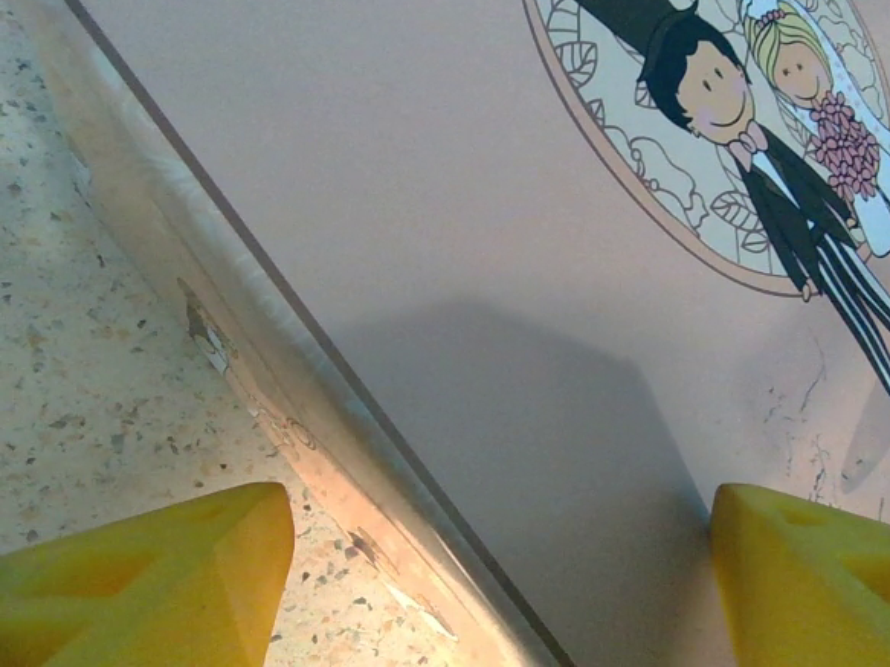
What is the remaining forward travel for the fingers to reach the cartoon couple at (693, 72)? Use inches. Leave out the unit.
2.4
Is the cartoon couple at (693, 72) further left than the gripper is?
No.
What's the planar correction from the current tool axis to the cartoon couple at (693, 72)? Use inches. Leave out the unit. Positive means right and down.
(1.5, -2.3)
